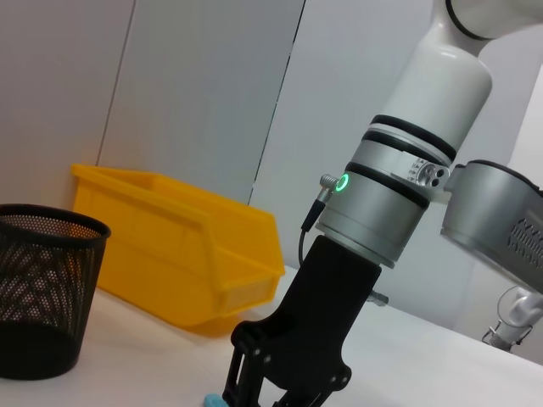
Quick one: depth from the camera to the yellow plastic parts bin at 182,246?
50.1 cm
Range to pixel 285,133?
94.0 cm
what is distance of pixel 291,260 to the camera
93.3 cm
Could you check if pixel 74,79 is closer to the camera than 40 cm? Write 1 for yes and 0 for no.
0
